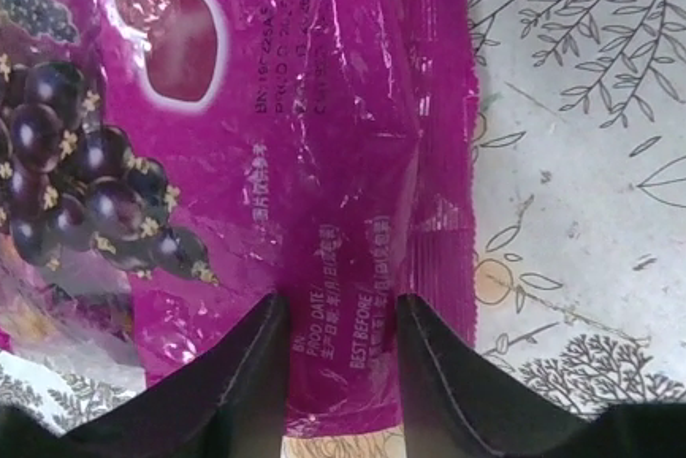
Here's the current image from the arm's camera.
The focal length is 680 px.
lateral correction for the magenta bag at [168, 2] = left
sensor-to-magenta bag at [168, 2] distance (mm) = 138
